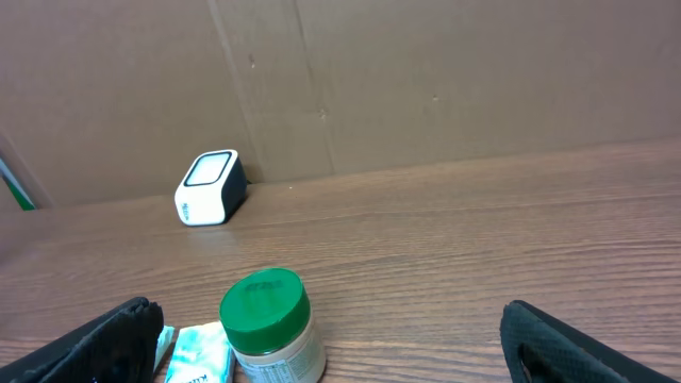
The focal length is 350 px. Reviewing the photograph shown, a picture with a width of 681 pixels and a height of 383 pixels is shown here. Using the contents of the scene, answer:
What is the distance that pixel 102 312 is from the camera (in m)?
0.42

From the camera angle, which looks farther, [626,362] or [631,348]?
[631,348]

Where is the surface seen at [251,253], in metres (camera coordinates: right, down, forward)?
(-0.118, 0.087, 0.473)

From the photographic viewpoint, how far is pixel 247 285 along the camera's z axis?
278 millimetres

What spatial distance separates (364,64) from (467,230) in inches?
12.22

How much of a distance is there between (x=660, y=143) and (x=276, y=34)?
61.5cm

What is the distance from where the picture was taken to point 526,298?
312 mm

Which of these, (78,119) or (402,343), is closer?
(402,343)

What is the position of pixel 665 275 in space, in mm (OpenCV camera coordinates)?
(291, 75, 304)

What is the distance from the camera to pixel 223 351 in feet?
0.97

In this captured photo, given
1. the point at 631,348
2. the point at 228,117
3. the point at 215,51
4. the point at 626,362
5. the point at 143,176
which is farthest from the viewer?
the point at 143,176

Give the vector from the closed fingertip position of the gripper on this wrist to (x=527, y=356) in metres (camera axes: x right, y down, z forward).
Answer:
(0.046, 0.006, -0.012)

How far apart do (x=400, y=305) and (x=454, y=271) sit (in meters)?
0.07

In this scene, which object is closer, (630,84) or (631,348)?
(631,348)

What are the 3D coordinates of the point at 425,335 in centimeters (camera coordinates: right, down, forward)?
(7.6, 12.7, 29.9)

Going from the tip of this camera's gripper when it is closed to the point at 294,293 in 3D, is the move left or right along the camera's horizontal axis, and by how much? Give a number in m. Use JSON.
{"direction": "left", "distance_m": 0.032}

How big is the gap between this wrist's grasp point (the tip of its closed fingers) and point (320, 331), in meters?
0.25

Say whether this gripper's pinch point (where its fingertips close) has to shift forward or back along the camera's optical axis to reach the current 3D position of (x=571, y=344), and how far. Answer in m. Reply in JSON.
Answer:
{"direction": "back", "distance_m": 0.026}

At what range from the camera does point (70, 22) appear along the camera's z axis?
0.63 metres

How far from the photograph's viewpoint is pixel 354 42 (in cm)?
54.5

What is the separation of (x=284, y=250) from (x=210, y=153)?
273 millimetres

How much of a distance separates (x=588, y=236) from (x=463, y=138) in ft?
0.86

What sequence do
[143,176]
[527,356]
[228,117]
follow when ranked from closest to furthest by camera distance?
[527,356] → [228,117] → [143,176]

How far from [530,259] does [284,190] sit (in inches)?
16.52

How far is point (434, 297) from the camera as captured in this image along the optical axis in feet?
1.10

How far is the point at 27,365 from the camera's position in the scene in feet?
0.20

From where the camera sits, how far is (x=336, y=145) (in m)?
0.63
